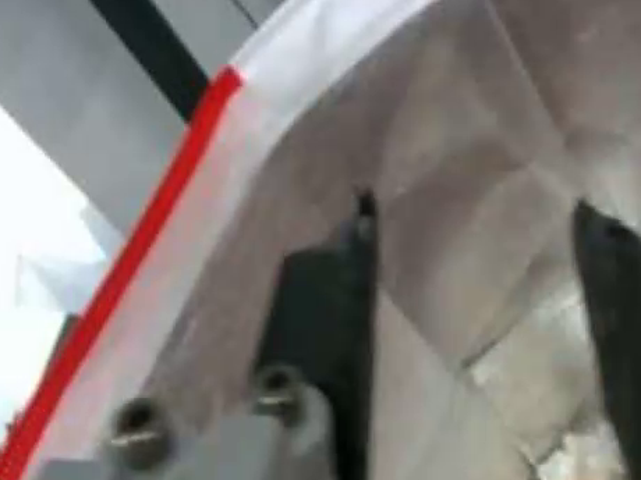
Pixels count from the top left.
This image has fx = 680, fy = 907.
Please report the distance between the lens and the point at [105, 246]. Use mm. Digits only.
801

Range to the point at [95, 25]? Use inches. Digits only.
37.7

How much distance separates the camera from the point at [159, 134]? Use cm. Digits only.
100.1

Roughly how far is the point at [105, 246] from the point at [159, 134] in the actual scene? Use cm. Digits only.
23.2

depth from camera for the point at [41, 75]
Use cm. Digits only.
86.6

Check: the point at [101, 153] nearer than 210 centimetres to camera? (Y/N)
Y

